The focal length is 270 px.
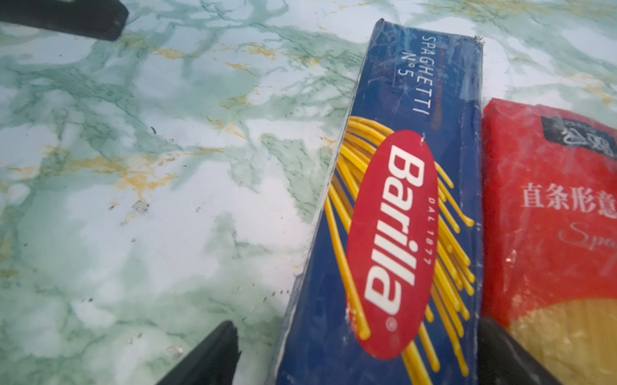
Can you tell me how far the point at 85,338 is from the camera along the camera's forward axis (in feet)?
0.443

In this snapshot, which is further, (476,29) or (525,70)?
(476,29)

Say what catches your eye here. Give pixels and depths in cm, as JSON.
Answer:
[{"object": "Barilla box", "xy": [402, 198], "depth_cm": 9.7}, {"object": "red bag", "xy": [562, 215], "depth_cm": 9.1}]

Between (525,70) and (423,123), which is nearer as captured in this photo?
(423,123)

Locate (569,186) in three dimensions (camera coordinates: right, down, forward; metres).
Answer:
(0.110, -0.002, 0.095)

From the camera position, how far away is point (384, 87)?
0.428ft

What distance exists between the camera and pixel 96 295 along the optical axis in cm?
14.3

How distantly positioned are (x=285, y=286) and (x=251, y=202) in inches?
1.91

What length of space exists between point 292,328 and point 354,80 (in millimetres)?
161

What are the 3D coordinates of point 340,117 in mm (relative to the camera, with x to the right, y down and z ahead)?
(23, -47, 175)

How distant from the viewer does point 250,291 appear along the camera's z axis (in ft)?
0.434

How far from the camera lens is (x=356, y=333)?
0.261 ft

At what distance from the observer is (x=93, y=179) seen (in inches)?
6.94

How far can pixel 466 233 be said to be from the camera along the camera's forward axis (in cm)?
9.1

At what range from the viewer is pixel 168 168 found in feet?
0.569

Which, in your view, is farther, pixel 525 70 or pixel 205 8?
pixel 205 8

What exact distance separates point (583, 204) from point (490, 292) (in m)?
0.051

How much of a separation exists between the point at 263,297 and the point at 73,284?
0.294 feet
